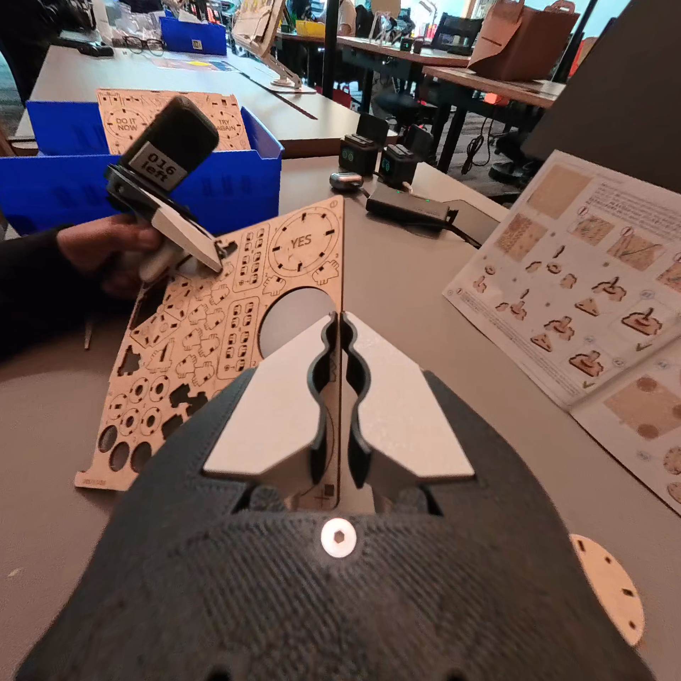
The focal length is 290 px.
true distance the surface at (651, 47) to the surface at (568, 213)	13 centimetres.
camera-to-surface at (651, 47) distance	23 centimetres.
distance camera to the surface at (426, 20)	445 centimetres.
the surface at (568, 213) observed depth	26 centimetres.
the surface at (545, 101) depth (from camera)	130 centimetres.
